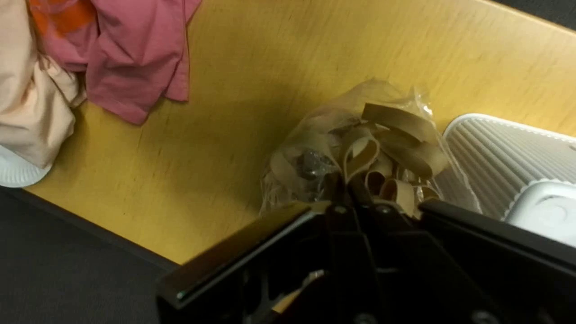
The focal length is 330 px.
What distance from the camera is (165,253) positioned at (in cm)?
50.1

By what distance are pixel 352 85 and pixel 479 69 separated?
0.124 metres

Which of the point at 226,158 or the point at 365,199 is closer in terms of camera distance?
the point at 365,199

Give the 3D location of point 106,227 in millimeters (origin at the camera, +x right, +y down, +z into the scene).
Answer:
(-281, 101, 512)

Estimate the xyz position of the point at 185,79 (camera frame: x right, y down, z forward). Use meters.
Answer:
(-0.123, -0.100, 0.398)

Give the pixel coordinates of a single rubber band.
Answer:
[366, 155]

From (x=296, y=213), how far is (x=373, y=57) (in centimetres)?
27.4

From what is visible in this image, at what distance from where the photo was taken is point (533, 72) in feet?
1.049

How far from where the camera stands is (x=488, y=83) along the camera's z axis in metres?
0.331

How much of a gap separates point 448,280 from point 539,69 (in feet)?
1.090

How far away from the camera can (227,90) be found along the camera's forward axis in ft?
1.298

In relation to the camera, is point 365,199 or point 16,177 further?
point 16,177

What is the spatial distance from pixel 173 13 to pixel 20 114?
8.35 inches

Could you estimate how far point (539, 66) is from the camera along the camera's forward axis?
317 millimetres

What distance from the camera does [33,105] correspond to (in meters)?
0.382

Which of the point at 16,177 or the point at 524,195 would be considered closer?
the point at 524,195

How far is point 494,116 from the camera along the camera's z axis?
13.30 inches

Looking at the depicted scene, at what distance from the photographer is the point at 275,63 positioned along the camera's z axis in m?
0.372
